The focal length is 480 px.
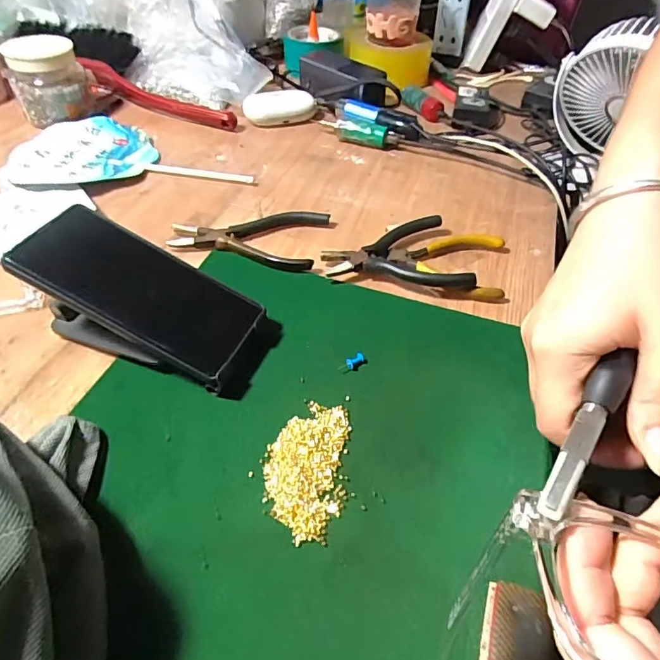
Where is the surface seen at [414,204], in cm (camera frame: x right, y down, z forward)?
(9.1, -13.5, 50.3)

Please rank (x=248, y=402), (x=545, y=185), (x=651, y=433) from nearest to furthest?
1. (x=651, y=433)
2. (x=248, y=402)
3. (x=545, y=185)

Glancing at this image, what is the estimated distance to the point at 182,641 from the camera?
0.821 feet

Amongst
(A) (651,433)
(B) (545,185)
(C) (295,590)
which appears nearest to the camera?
(A) (651,433)

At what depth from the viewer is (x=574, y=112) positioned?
0.524 metres

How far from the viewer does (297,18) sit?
768 millimetres

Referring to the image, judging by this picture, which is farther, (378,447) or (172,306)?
(172,306)

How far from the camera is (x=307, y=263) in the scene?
42.4 cm

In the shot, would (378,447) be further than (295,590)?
Yes

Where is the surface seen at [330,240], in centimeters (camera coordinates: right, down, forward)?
(0.2, -8.9, 47.0)

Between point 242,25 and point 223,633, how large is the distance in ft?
2.697

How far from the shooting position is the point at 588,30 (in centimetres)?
88.0

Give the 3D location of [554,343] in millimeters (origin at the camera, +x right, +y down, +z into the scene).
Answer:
(90, 5, 187)

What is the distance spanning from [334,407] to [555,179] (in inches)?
15.29

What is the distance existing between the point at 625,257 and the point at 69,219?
1.160ft

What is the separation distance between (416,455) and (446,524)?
0.152 feet

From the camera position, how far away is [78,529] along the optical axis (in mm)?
248

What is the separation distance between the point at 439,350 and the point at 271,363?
0.129 metres

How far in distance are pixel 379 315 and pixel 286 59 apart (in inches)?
20.65

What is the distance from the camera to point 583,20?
858mm

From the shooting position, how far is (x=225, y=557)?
27.3 centimetres

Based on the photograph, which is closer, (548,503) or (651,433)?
(548,503)

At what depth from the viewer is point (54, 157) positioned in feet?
1.814
